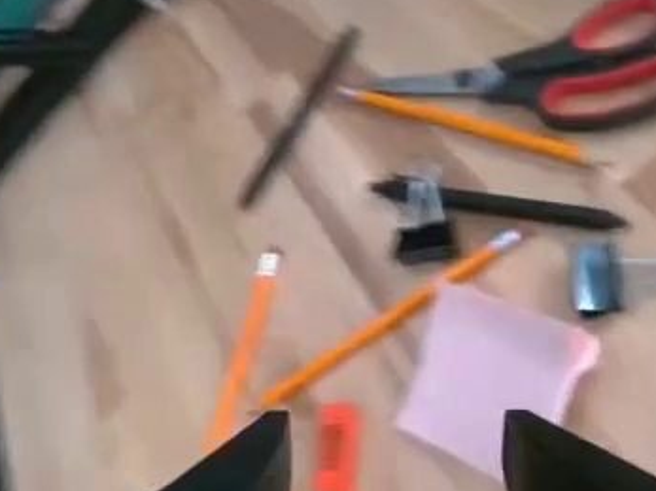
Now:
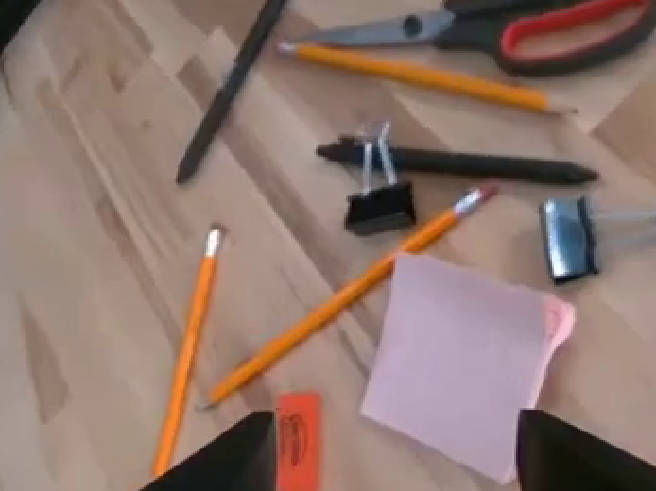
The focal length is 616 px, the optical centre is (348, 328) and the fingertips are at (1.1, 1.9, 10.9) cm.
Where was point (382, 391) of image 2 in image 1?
[418, 406]
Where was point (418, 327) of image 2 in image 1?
[454, 350]
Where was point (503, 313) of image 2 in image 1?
[532, 342]
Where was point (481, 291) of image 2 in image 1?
[513, 321]
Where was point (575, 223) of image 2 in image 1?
[603, 265]
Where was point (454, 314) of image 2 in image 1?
[488, 340]
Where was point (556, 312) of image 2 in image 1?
[581, 343]
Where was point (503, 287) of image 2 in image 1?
[533, 319]
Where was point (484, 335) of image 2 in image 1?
[513, 360]
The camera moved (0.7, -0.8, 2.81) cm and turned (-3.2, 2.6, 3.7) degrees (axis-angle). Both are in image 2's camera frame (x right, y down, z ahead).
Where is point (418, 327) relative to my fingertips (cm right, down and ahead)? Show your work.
Match in image 1: (454, 350)
Lens distortion: small
Without the rotation = (454, 350) rotated by (3.2, -2.6, -3.7) degrees = (426, 310)
Disparity in y = 310 - 327 = -17 px
Pixels from centre = 310 - 328 = -18 px
Depth = (focal length * move down - pixels from centre * move ahead) / disparity = (616 * (-0.8) - (-18) * 2.81) / (-17) = (-492.8 - (-50.58)) / (-17) = -442.22 / (-17) = 26.0 cm
Right of the camera = (x - centre x) * depth / focal length = (418 - 348) * 26.0 / 616 = 3.0 cm
Down from the camera = (y - centre y) * depth / focal length = (327 - 328) * 26.0 / 616 = 0.0 cm
From the fingertips = (right, down, depth) - fingertips = (3.0, 0.0, 26.0) - (1.1, 1.9, 10.9) = (1.9, -1.9, 15.1) cm
Is that point where the fingertips would close? no
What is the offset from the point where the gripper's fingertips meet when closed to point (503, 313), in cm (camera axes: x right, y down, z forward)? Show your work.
Match in image 1: (532, 342)
Lens distortion: small
Without the rotation = (532, 342) rotated by (3.2, -2.6, -3.7) degrees = (501, 297)
Disparity in y = 297 - 313 = -16 px
Pixels from centre = 297 - 328 = -31 px
Depth = (focal length * move down - pixels from centre * move ahead) / disparity = (616 * (-0.8) - (-31) * 2.81) / (-16) = (-492.8 - (-87.11)) / (-16) = -405.69 / (-16) = 25.4 cm
Right of the camera = (x - centre x) * depth / focal length = (503 - 348) * 25.4 / 616 = 6.4 cm
Down from the camera = (y - centre y) * depth / focal length = (313 - 328) * 25.4 / 616 = -0.6 cm
From the fingertips = (right, down, depth) - fingertips = (6.4, -0.6, 25.4) - (1.1, 1.9, 10.9) = (5.3, -2.5, 14.5) cm
Is that point where the fingertips would close? no
